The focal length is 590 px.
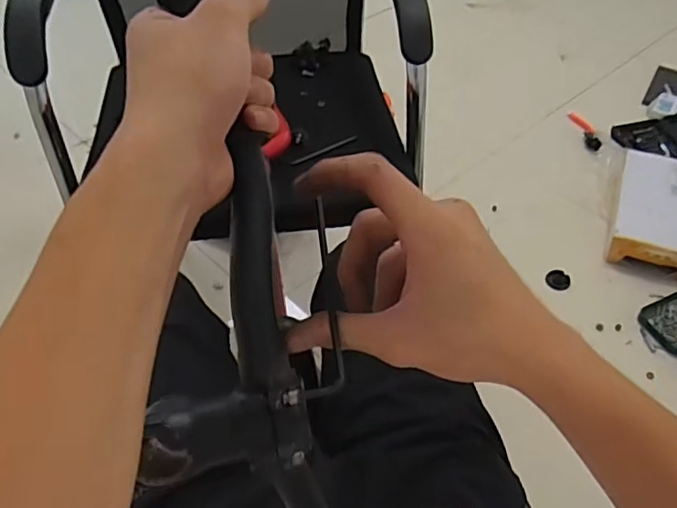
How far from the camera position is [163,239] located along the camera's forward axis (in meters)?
0.25

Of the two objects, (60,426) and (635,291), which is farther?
(635,291)

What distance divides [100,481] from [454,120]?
1.56 metres

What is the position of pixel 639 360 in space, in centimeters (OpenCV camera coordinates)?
(62.7, 22.2, 117.3)

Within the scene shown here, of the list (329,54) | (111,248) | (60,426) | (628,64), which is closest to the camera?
(60,426)

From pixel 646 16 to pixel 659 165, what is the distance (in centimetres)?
97.9

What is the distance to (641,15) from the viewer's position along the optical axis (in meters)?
2.10

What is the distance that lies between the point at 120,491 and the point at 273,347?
0.10 metres

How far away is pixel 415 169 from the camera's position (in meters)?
0.89

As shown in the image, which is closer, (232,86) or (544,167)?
(232,86)

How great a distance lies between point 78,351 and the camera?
21.3cm

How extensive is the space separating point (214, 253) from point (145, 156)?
1.17 m

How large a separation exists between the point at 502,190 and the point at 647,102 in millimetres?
624

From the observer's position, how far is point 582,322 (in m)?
1.25

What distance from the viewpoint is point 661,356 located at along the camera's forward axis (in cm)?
116.1

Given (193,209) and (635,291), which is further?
(635,291)

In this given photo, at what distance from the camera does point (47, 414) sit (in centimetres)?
20.1

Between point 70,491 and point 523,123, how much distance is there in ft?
5.45

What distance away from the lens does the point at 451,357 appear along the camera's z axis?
270 mm

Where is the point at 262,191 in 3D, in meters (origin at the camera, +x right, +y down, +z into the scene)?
(-0.038, -0.031, 0.303)

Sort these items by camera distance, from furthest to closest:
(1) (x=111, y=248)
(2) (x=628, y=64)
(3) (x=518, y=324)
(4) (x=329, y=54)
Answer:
(2) (x=628, y=64) → (4) (x=329, y=54) → (3) (x=518, y=324) → (1) (x=111, y=248)

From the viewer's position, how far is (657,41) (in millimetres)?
1959

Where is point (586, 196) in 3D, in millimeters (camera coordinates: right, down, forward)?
(645, -148, 1503)
